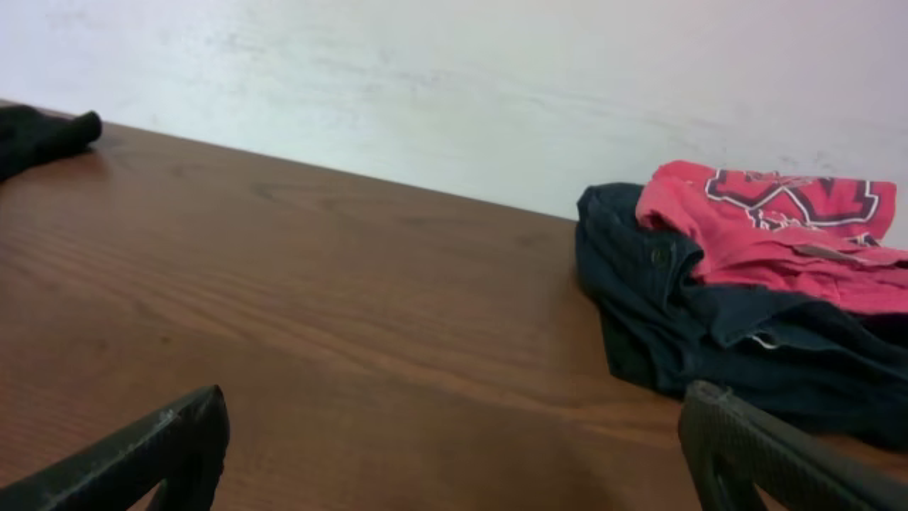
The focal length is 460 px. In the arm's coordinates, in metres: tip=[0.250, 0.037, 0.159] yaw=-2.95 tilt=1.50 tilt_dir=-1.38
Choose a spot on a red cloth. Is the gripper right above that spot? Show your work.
Red cloth: at (786, 232)
Going straight down, the gripper lands: below the image
Gap right in the image: about 0.265 m
Gap up in the image: about 0.255 m
Image right, in the arm's axes = (cos(yaw), sin(yaw)) = (cos(-2.95), sin(-2.95)) = (-0.982, -0.190)
Image up, in the arm's axes = (-sin(yaw), cos(yaw)) = (0.190, -0.982)
Move = gap right * image right + gap up * image up = 0.265 * (-0.982, -0.190) + 0.255 * (0.190, -0.982) = (-0.212, -0.301) m
Target = tip + move = (0.250, 0.037) + (-0.212, -0.301) = (0.038, -0.264) m
Distance to move = sqrt((-0.212)^2 + (-0.301)^2) = 0.368 m
Lined up (within 0.02 m)? 0.368 >= 0.02, so no
